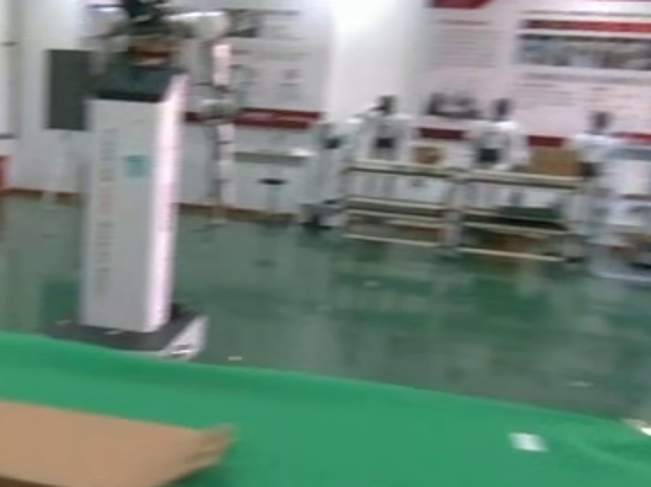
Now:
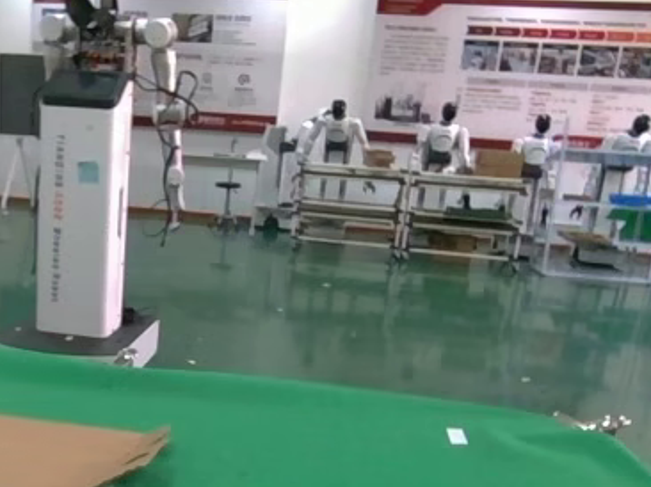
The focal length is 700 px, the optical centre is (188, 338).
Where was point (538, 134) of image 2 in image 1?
[594, 131]
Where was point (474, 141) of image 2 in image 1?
[527, 138]
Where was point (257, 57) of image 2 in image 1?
[304, 52]
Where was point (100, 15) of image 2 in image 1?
[147, 9]
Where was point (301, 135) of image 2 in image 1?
[348, 132]
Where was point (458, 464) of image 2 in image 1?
[531, 472]
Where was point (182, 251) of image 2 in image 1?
[225, 247]
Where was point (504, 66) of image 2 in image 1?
[560, 61]
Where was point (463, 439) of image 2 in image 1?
[539, 446]
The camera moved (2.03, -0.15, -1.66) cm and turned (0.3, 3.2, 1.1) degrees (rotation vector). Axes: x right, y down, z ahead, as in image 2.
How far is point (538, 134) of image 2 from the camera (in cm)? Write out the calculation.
In image 1: (594, 131)
Lens distortion: small
With the camera's turn undone = (594, 131) rotated by (-0.3, -3.2, -1.1) degrees = (539, 134)
Shift in x = 539 − 538 = 1 px, too small to triangulate
Depth ≈ 589.6 cm
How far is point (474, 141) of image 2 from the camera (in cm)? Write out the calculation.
In image 1: (527, 138)
Lens distortion: small
With the camera's turn undone = (527, 138) rotated by (-0.3, -3.2, -1.1) degrees = (476, 141)
Shift in x = 476 − 474 = 2 px, too small to triangulate
Depth ≈ 607.0 cm
